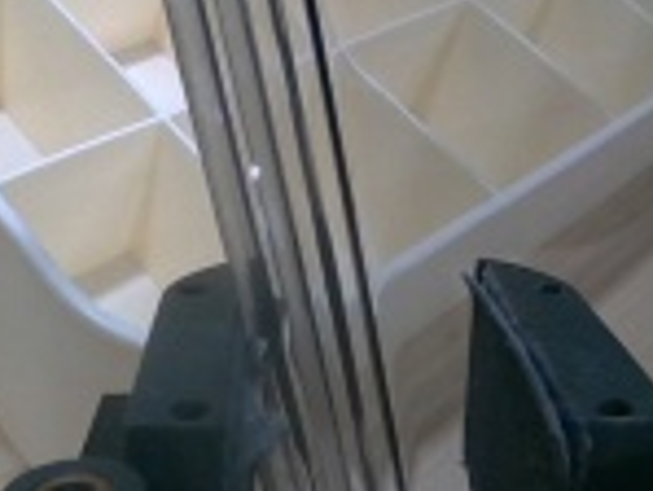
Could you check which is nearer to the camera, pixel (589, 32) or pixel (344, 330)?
pixel (344, 330)
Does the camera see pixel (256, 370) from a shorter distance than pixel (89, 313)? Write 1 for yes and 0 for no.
1
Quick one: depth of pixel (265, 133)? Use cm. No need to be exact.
about 8 cm
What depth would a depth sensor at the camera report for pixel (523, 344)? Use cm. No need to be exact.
about 9 cm
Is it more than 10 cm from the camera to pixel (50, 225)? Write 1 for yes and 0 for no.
1
